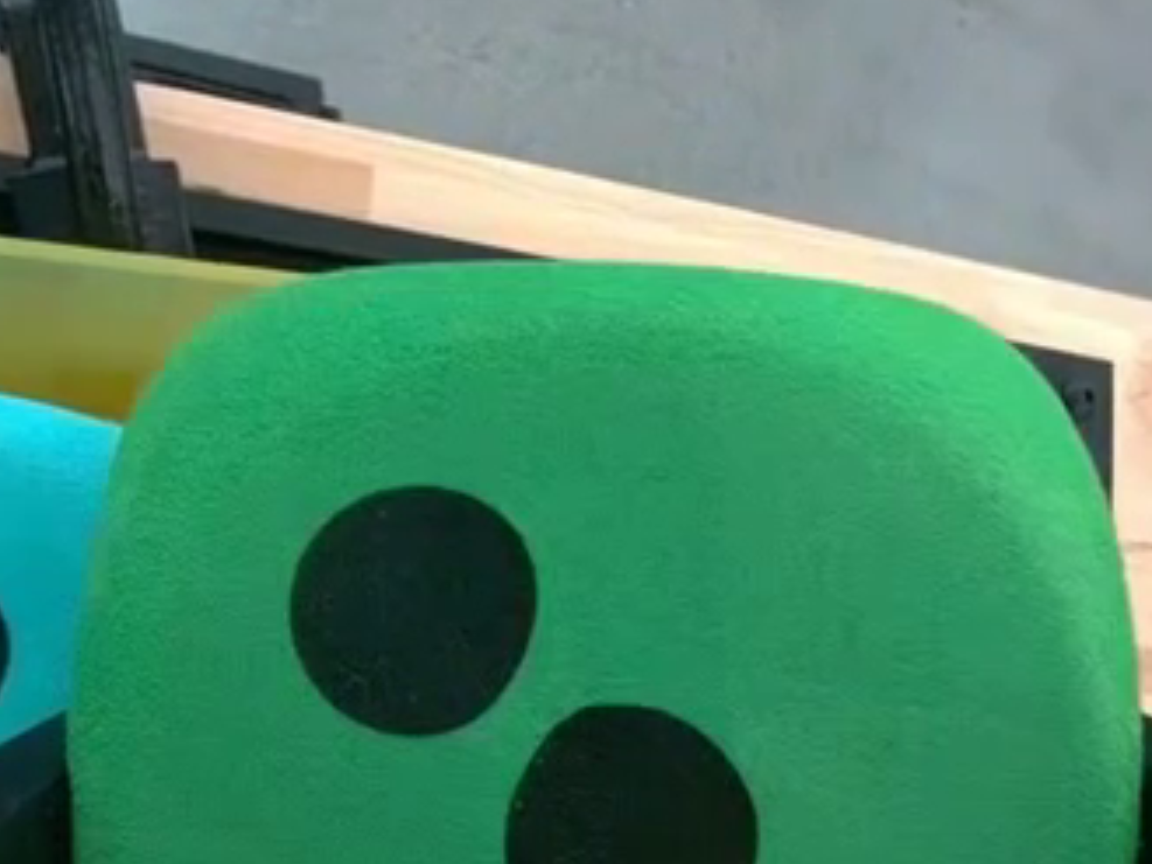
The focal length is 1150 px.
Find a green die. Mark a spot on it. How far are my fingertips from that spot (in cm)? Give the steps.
Where the fingertips would meet: pixel (607, 745), depth ≈ 10.9 cm
Green die: pixel (607, 687), depth ≈ 7.8 cm
Ahead = object depth − fingertip depth = 7.8 − 10.9 = -3.1 cm
Right of the fingertips ≈ -0.3 cm
Down from the fingertips ≈ -0.9 cm
Distance = √(ahead² + right² + down²) = √((-3.1)² + (-0.3)² + (-0.9)²) = 3.2 cm
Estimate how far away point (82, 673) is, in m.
0.080
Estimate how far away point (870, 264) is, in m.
0.252
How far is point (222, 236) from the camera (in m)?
0.183
